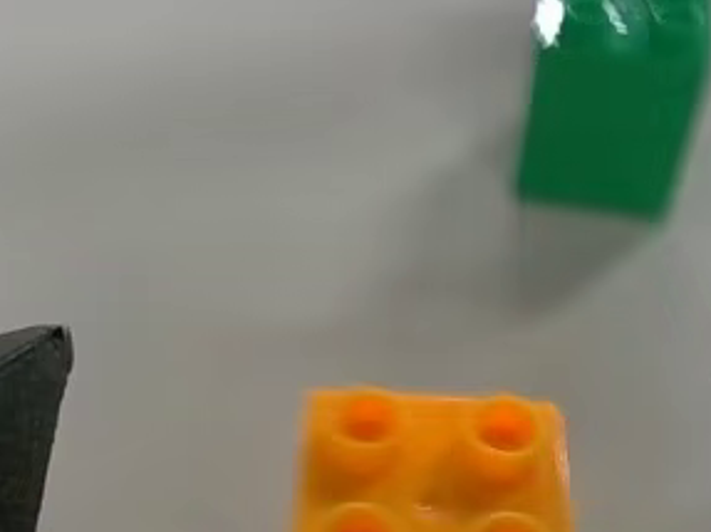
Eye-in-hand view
Distance of the surface at (541, 315) from the lens? Tell me briefly.
Close to 0.183 metres.
Estimate the distance from the camera to the surface at (345, 275). Tell me briefly.
Estimated at 0.192 metres.
What depth does the camera see the surface at (561, 196) at? Tell me briefly.
0.206 metres or so.
Is the surface at (400, 199) in excess of 0.1 metres from the lens?
Yes
